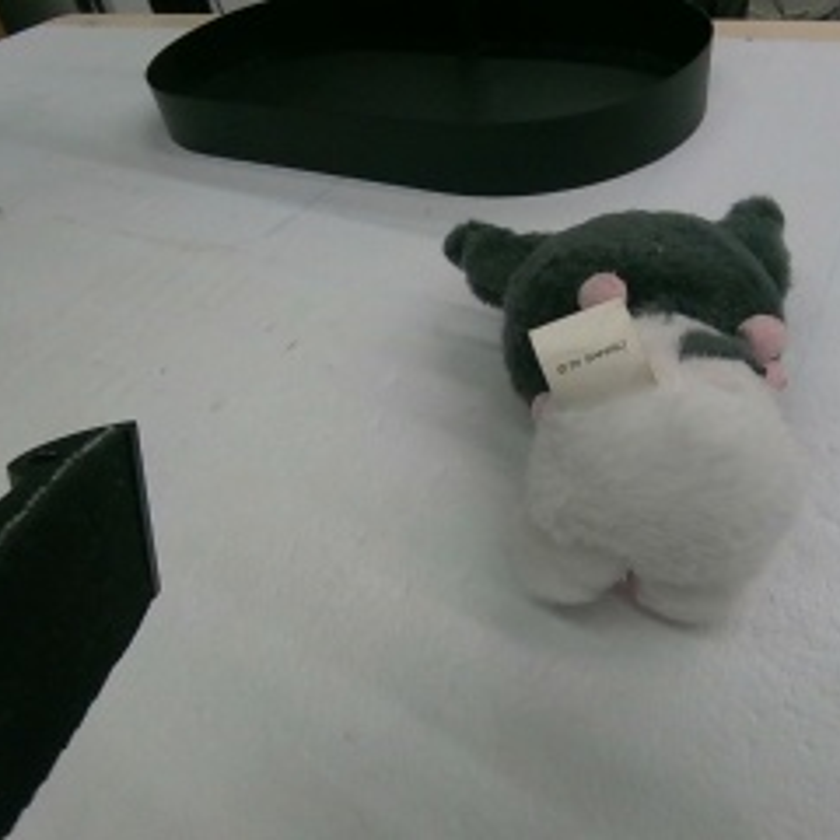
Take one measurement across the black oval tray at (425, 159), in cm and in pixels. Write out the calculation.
Real size ≈ 25.3 cm
Opposite edges: (155, 98), (705, 98)
Apparent size = 705 - 155 = 550 px
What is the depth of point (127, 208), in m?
0.35
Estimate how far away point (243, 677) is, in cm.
16.5
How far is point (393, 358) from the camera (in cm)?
23.6
